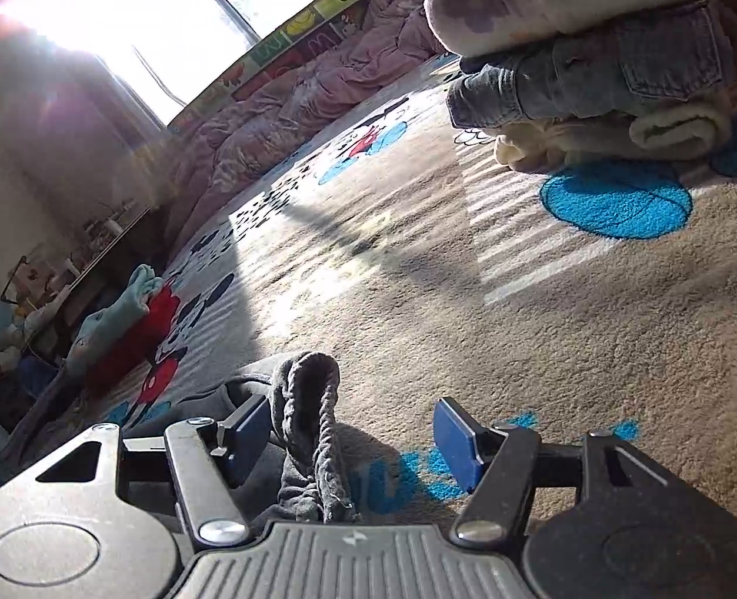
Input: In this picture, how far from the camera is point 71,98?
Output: 171.3 centimeters
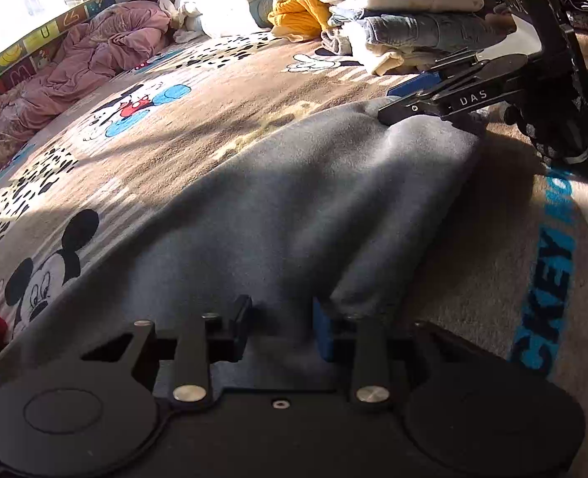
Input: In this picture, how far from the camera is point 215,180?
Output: 21.4 centimeters
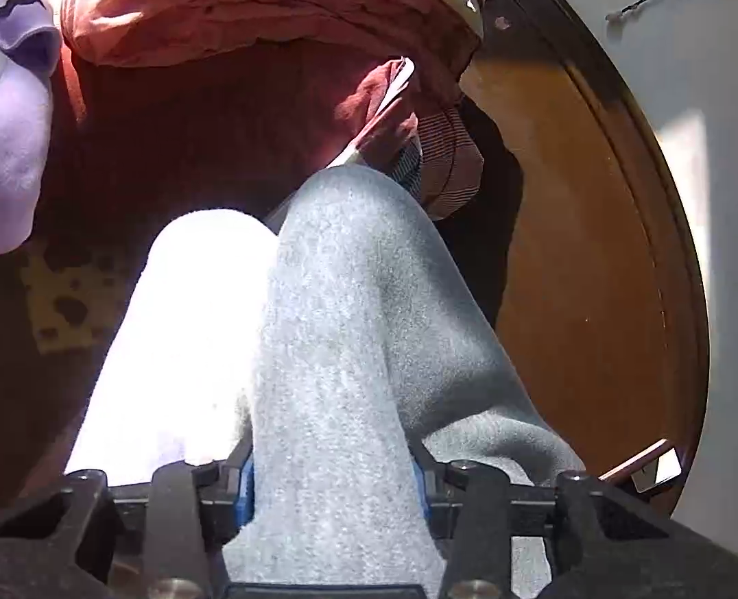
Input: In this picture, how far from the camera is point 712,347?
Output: 66.2 centimeters
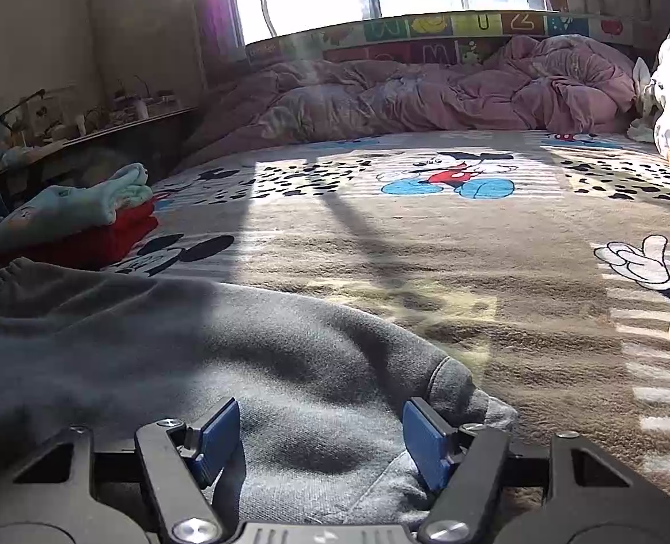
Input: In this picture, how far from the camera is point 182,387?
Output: 17.2 centimeters
